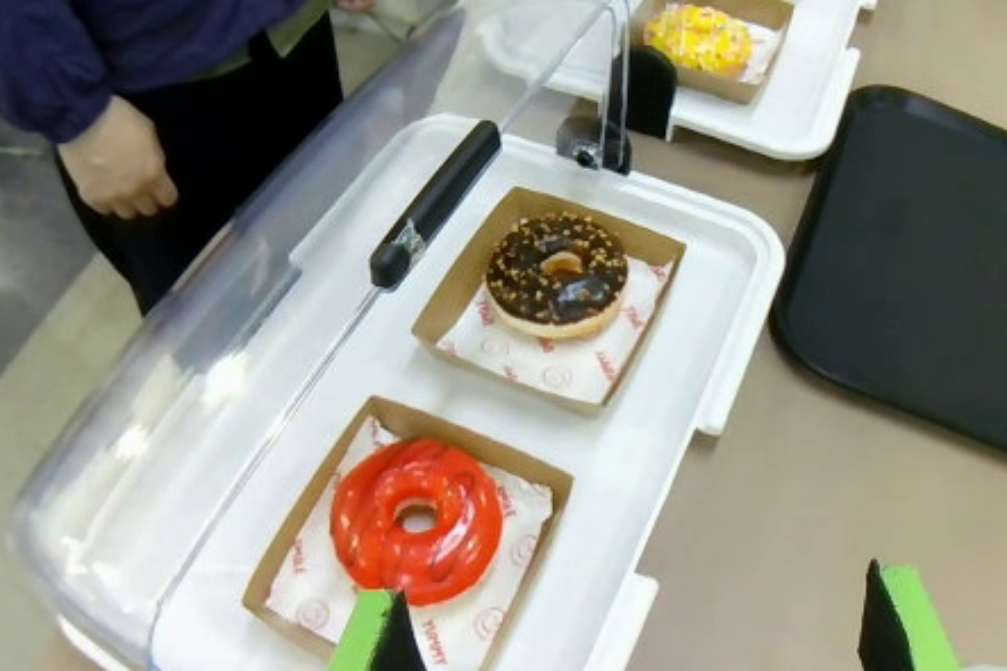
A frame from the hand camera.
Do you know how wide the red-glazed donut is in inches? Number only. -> 4
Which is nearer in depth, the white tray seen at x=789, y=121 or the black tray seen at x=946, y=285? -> black tray
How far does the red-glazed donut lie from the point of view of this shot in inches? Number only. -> 17
